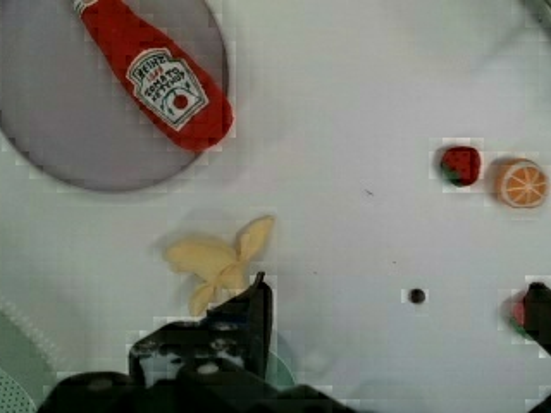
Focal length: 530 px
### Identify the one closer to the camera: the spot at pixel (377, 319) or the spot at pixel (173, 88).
The spot at pixel (173, 88) is in front.

